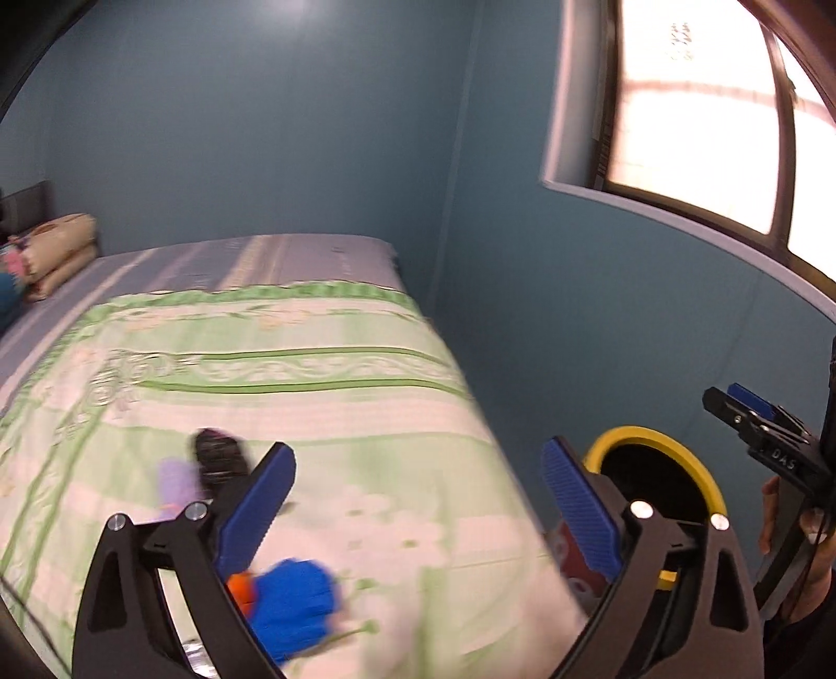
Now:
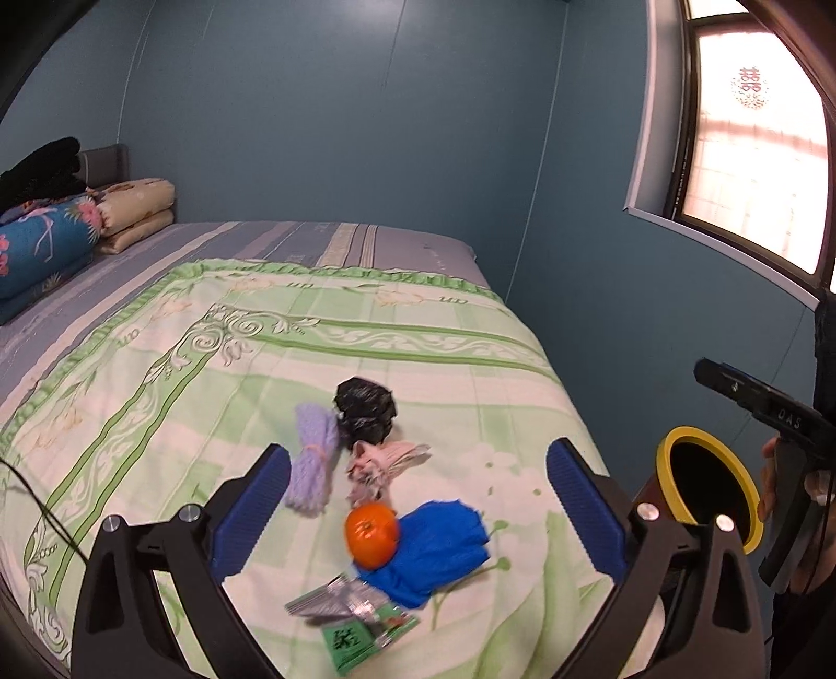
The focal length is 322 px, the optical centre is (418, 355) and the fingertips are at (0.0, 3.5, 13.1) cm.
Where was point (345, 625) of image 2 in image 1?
out of view
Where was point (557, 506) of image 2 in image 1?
[436, 558]
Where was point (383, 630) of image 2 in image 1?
out of view
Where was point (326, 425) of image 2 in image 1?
[187, 480]
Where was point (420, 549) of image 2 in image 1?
[269, 615]
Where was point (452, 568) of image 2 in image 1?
[295, 639]
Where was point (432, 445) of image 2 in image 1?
[299, 491]
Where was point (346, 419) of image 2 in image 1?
[202, 472]
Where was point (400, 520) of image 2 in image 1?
[257, 580]
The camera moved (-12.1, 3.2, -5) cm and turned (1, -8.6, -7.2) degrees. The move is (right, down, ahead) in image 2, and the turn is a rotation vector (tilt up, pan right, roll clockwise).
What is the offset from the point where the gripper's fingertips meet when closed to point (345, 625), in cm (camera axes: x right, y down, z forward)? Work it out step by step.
Match in image 1: out of view, so can't triangulate
Depth ≈ 16.1 cm
Right of the camera ≈ -5.1 cm
Down from the camera ≈ 18.9 cm
From the fingertips = (right, down, depth) - fingertips = (-5.1, 18.9, 16.1) - (0.0, 3.5, 13.1) = (-5.1, 15.4, 3.0) cm
Would closing now pinch that exact spot? no
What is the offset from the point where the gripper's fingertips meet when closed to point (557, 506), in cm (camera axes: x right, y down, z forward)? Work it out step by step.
Match in image 1: (436, 558)
Lens distortion: too large to triangulate
Depth ≈ 29.8 cm
Right of the camera ≈ 15.1 cm
Down from the camera ≈ 16.4 cm
From the fingertips = (right, down, depth) - fingertips = (15.1, 16.4, 29.8) - (0.0, 3.5, 13.1) = (15.1, 12.9, 16.7) cm
Would closing now pinch that exact spot? no
